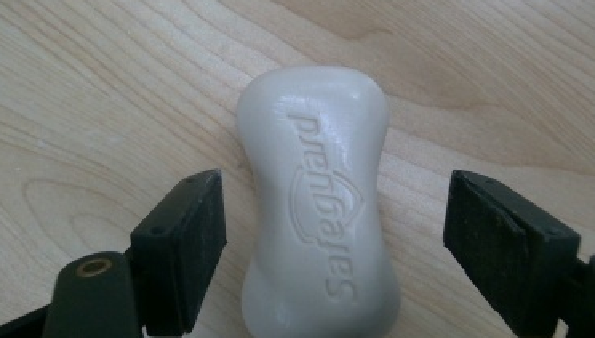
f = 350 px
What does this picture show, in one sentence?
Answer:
It shows a whitish, soap-like bar with embossed lettering lying on a pale wood-grain surface between two black gripper fingers.
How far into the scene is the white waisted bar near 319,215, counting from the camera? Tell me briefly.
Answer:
About 10.1 centimeters from the camera.
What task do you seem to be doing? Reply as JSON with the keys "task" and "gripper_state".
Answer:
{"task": "probably picking up or putting down the pale bar", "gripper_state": "open"}
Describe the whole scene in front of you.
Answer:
A pale bar with a narrow waist and raised lettering, like a bar of soap, lies on a light surface with a wood grain. My two dark gripper fingers are open, one on each side of it. Nothing else is on the part of the surface I can see.
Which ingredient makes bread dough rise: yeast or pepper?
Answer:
Yeast
